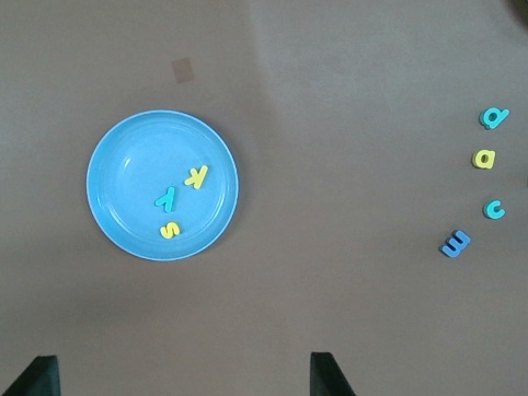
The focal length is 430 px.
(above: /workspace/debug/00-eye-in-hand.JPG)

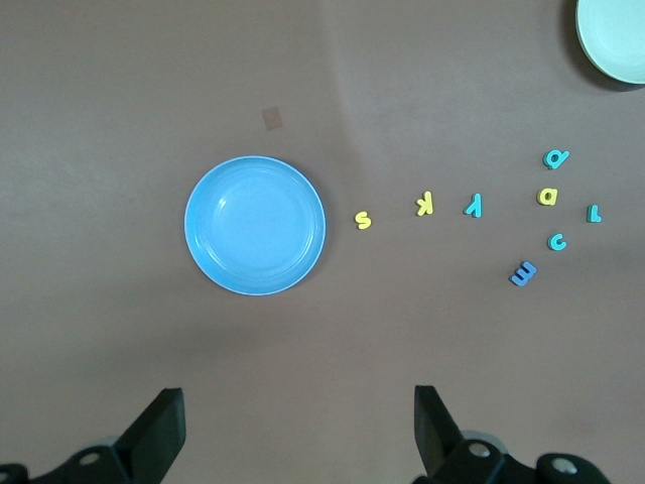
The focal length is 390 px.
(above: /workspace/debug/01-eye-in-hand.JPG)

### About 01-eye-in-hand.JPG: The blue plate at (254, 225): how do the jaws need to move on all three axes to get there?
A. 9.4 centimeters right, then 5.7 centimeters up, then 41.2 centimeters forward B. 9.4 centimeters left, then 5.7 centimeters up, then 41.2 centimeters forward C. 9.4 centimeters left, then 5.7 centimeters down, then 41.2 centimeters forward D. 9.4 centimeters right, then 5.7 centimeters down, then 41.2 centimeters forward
B

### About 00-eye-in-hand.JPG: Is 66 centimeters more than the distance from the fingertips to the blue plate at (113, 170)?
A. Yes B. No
A

